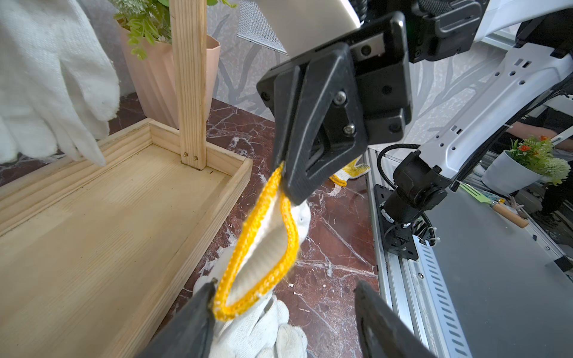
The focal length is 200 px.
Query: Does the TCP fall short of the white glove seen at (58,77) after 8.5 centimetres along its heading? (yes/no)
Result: yes
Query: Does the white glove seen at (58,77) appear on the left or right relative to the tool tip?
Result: left
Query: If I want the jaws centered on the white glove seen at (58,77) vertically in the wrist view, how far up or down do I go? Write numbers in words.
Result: up: eight centimetres
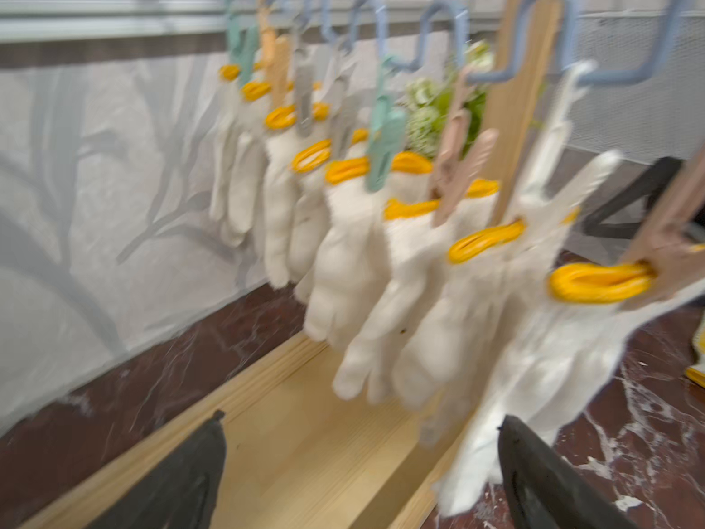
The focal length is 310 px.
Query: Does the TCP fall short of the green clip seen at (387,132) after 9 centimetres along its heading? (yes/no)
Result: yes
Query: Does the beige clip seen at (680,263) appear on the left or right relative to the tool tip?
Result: right
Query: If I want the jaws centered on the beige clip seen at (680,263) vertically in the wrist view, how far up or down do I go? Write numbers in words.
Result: up: four centimetres
